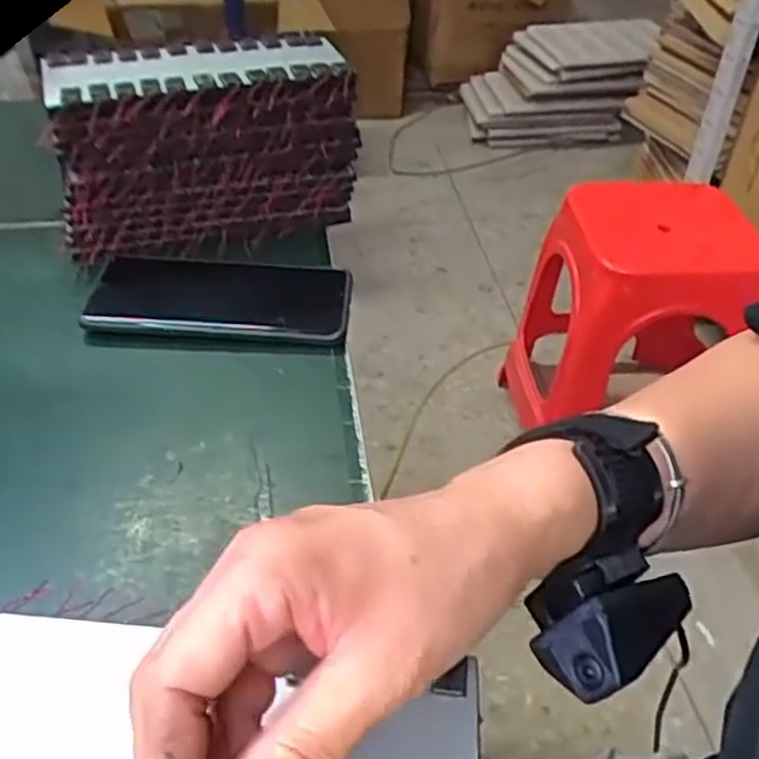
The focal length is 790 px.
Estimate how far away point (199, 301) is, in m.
0.505
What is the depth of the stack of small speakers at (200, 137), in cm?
56.1
